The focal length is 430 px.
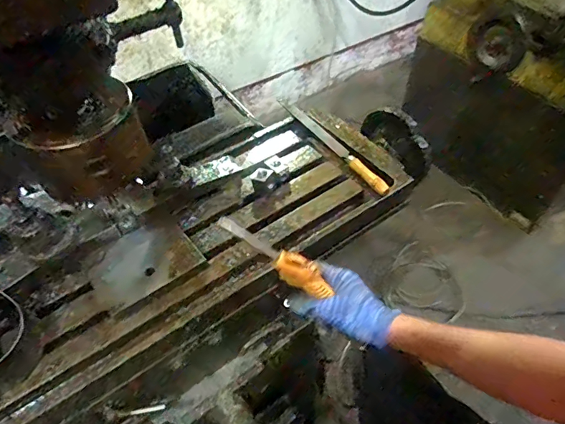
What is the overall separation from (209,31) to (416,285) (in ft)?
4.243

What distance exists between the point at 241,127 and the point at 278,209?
6.82 inches

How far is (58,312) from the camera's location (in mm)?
529

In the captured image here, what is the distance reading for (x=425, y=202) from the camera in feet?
5.977

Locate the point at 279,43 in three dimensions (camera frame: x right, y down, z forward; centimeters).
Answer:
(-1.5, -77.2, 205.5)

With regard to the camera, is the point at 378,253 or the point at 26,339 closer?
the point at 26,339

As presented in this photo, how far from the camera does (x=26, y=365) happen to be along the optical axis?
1.582ft

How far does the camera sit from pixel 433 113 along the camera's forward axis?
196.4cm

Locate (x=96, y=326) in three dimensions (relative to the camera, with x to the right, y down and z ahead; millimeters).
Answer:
(-224, 138, 516)

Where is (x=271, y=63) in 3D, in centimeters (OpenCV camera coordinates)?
(-5.3, -69.1, 208.4)

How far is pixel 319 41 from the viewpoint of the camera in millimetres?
2163

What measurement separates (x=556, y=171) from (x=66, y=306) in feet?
6.458

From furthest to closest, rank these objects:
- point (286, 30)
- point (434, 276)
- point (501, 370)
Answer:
point (286, 30) → point (434, 276) → point (501, 370)

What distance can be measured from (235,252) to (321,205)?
15.3 centimetres

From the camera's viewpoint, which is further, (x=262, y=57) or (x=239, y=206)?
(x=262, y=57)

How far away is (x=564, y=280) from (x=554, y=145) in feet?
1.925

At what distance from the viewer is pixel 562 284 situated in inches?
73.75

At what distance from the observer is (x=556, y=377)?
414 mm

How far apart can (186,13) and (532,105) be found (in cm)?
137.4

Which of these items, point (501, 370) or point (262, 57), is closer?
point (501, 370)

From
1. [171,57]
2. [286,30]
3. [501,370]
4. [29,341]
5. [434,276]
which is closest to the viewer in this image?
[501,370]

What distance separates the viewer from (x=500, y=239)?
1.840 metres

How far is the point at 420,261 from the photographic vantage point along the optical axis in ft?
5.203
